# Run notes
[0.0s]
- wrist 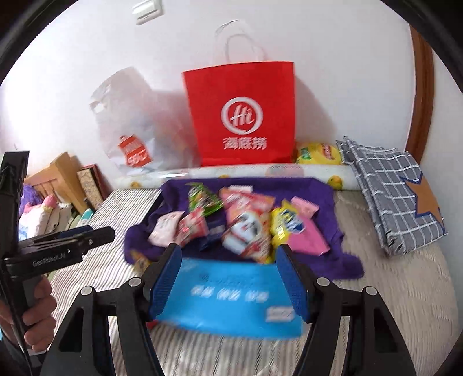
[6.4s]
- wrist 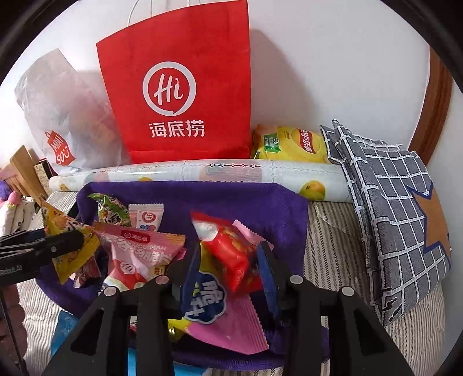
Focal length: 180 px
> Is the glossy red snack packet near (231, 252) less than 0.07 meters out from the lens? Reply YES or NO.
NO
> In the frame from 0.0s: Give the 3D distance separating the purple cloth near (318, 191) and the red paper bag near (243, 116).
0.217 meters
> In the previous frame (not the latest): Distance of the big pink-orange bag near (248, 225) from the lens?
0.213 meters
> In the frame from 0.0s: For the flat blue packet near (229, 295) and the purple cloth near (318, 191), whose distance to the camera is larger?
the purple cloth
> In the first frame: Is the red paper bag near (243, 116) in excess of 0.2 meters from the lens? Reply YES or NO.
YES
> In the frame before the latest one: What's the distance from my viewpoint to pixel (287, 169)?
0.361 meters
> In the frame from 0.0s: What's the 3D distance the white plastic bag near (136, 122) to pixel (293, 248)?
0.401 meters
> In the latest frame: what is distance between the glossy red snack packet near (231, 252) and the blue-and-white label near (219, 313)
0.044 meters
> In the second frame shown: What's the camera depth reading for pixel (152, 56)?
0.160 meters
